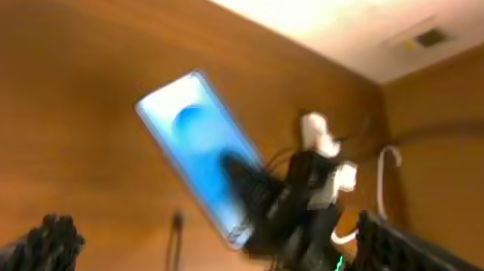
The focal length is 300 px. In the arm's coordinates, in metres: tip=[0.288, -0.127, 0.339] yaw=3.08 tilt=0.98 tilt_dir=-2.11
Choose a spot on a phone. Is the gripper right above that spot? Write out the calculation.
Phone: at (184, 114)
Spot straight below the gripper: (58, 236)
Gap right in the picture ~ 0.060 m
Gap up in the picture ~ 0.109 m
Picture right, in the arm's axes = (cos(yaw), sin(yaw)) = (cos(3.08), sin(3.08)) = (-0.998, 0.062)
Picture up, in the arm's axes = (-sin(yaw), cos(yaw)) = (-0.062, -0.998)
Move = gap right * picture right + gap up * picture up = 0.060 * (-0.998, 0.062) + 0.109 * (-0.062, -0.998) = (-0.067, -0.105) m
New position = tip + move = (0.288, -0.127) + (-0.067, -0.105) = (0.221, -0.232) m
Distance to move = sqrt((-0.067)**2 + (-0.105)**2) = 0.125 m
Lined up (within 0.02 m)? 0.125 >= 0.02, so no
